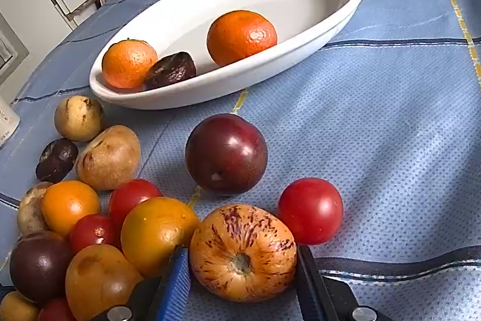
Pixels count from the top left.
Input: A scanner reads this picture one horizontal line at a time, beginning with the top line. Which of the speckled orange-brown fruit at pixel column 242, row 254 or the red tomato at pixel column 309, row 204 does it reach first?
Output: The red tomato.
Input: A graduated filter darkens the photo progressively toward its bottom edge. Which of the speckled orange-brown fruit at pixel column 242, row 254 or the red tomato at pixel column 309, row 204 gets darkened more?
Output: The speckled orange-brown fruit.
